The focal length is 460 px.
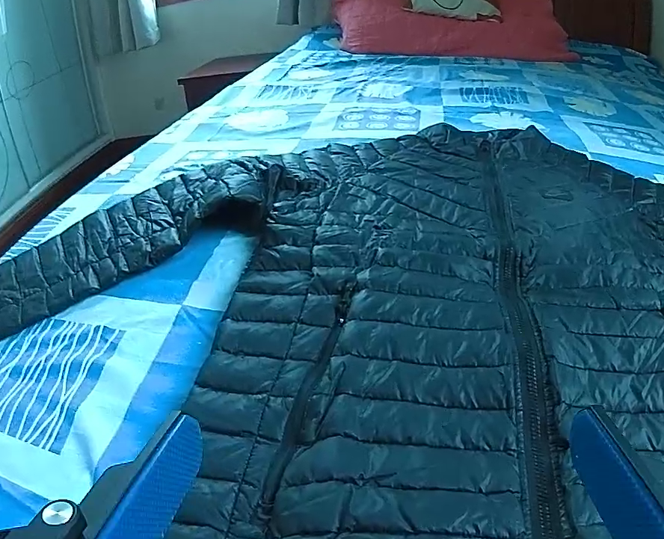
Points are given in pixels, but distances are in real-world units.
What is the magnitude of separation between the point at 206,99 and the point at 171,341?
66.63 inches

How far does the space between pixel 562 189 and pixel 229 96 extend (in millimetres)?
836

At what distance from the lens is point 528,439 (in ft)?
0.898

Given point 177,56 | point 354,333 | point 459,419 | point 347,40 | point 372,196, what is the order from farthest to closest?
point 177,56, point 347,40, point 372,196, point 354,333, point 459,419

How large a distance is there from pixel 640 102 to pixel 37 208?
2469 millimetres

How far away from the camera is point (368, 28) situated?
1.444 metres

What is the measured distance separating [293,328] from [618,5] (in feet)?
6.501

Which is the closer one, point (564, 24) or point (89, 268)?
point (89, 268)

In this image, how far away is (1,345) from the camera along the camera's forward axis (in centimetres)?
40.1

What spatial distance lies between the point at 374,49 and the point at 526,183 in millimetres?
1054

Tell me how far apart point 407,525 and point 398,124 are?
2.345 ft

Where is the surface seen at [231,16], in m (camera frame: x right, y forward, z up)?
(-0.510, 1.926, 1.204)

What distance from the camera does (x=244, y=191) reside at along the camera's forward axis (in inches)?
19.17

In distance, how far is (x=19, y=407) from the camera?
0.336 meters

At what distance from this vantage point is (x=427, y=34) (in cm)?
137.8

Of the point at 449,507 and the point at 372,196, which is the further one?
the point at 372,196

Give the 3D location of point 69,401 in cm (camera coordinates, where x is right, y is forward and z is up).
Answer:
(-23.3, 34.3, -11.1)

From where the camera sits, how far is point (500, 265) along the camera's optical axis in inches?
17.04

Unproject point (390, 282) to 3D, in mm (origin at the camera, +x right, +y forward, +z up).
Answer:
(52, 407, -12)

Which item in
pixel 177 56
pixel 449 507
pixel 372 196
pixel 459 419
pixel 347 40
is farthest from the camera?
pixel 177 56

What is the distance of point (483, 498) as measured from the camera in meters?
0.238

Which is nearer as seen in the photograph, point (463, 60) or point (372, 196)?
point (372, 196)

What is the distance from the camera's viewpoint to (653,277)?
1.289 ft
